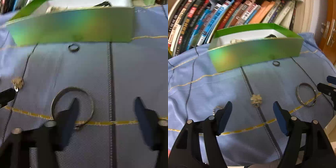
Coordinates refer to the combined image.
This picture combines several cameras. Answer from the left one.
Operator: What is the depth value of the green box seen at (77, 27) in cm? Return JSON.
Robot: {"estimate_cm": 20.2}
Operator: Work out how far point (152, 26) is from the camera's viewpoint. [cm] Return JSON.
Robot: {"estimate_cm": 22.5}
Operator: Checking: how far is point (77, 51) from my camera right now in cm? Return JSON.
Robot: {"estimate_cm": 22.2}
Operator: Estimate the camera's range to the gold flower brooch seen at (18, 83). [cm] Return JSON.
Robot: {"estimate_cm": 19.9}
Operator: Depth of the blue cloth seen at (159, 69) from the viewer in cm? Return JSON.
Robot: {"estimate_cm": 16.4}
Operator: The gold flower brooch seen at (18, 83) and the green box seen at (77, 27): distance in cm? Return JSON.
Robot: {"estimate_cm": 14.8}
Operator: If I drew a straight line from the blue cloth seen at (159, 69) to point (77, 51), how long would it be in cm? Return JSON.
Robot: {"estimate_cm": 14.7}
Operator: I want to know how far point (44, 41) is from point (152, 26). [cm] Return JSON.
Robot: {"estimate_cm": 25.0}
